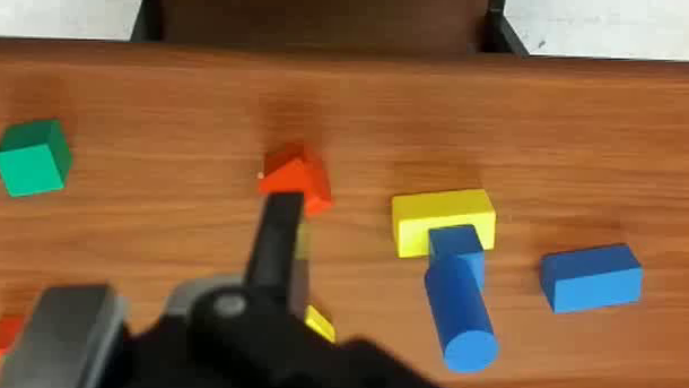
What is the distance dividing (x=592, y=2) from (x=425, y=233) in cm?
93.2

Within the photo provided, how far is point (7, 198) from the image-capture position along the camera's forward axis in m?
0.507

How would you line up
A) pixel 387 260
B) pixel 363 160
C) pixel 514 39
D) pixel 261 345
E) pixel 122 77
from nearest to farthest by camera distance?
pixel 261 345 → pixel 122 77 → pixel 363 160 → pixel 387 260 → pixel 514 39

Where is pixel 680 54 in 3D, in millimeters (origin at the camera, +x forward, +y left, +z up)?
(1370, -574, 237)

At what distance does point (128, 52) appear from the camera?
467 millimetres

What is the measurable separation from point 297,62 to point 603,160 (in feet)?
0.684

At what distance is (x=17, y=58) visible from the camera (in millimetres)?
461

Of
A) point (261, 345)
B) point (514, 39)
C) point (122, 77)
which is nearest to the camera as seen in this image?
point (261, 345)

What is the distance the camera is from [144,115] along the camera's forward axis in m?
0.481

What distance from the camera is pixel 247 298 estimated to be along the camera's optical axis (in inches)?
4.68

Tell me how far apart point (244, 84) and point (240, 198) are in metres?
0.079

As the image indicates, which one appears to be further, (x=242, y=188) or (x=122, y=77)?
(x=242, y=188)

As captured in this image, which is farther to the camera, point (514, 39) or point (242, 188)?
point (514, 39)

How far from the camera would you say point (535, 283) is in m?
0.584

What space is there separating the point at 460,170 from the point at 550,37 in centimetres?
89.7

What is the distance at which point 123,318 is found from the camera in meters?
0.116

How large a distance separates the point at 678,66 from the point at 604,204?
4.06 inches

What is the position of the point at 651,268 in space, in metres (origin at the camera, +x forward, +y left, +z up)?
(0.586, -0.219, -0.053)

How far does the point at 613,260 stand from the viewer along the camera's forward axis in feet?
1.826

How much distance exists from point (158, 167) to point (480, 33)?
2.786 feet

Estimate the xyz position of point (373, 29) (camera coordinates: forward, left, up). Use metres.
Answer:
(1.239, -0.044, 0.249)

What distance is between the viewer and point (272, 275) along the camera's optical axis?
5.00 inches
